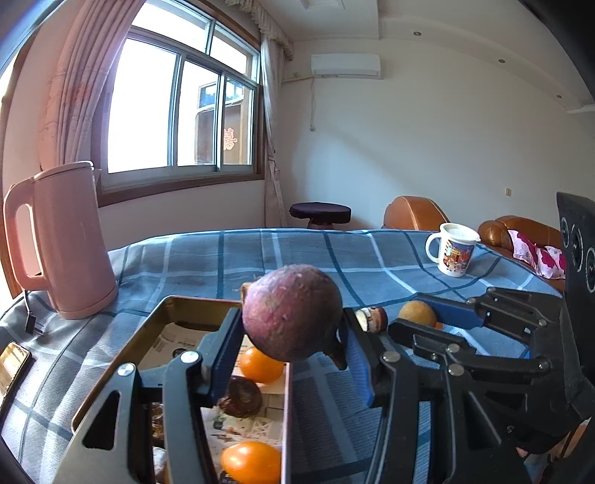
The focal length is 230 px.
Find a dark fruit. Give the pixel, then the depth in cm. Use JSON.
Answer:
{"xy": [240, 396], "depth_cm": 14.5}

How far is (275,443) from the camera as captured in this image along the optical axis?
12.6cm

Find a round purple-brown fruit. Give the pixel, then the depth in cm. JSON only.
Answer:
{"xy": [292, 312], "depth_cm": 8.9}

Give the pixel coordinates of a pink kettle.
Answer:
(63, 242)

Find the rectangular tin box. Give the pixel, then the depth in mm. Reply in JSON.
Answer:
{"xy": [178, 309], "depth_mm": 242}

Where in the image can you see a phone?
(11, 366)

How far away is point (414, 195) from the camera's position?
2.169m

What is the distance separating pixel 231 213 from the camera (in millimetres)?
1890

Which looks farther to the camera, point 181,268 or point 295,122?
point 295,122

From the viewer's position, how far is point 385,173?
7.238 feet

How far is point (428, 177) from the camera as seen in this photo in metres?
2.044

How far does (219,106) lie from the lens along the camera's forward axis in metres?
1.504

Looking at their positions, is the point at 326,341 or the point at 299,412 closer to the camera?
the point at 326,341

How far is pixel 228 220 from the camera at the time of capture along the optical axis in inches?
73.38

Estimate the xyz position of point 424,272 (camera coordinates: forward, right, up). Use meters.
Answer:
(0.419, 0.282, -0.037)

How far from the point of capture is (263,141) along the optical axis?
2.188 meters

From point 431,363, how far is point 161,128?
1612mm

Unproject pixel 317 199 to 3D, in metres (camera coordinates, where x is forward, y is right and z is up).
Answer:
(2.555, 0.305, 0.634)

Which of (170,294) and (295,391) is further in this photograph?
(170,294)

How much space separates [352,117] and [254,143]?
1.109 metres

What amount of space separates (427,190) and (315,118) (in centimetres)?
148.4

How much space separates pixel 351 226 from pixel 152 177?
6.842 ft
